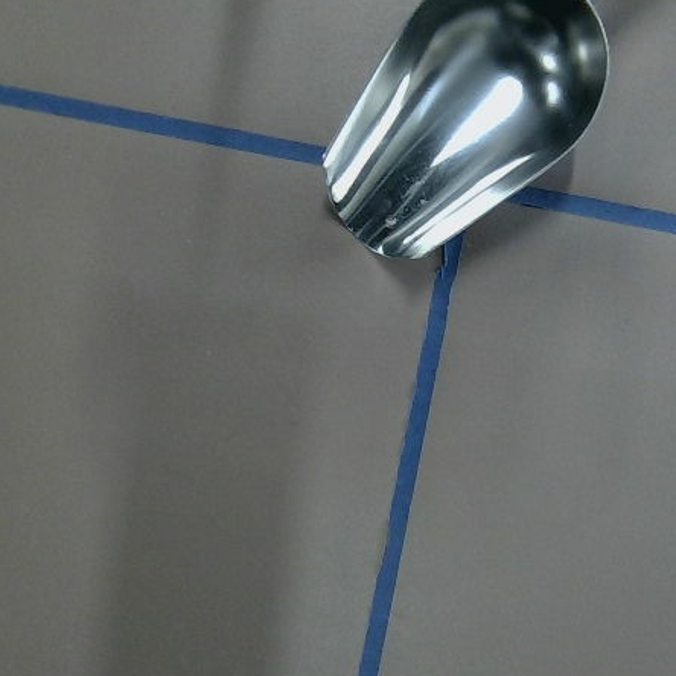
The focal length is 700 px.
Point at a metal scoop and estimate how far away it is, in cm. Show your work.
Location: (487, 87)
Edges: (386, 57), (547, 167)
Size in the image = √((547 - 386)² + (167 - 57)²) = 195 px
Actual size ≈ 9.2 cm
Depth = focal length × actual size / size in the image = 700 × 9.2 / 195 = 33.0 cm
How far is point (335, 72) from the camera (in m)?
0.363
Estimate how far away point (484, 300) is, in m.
0.364
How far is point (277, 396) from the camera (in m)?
0.365
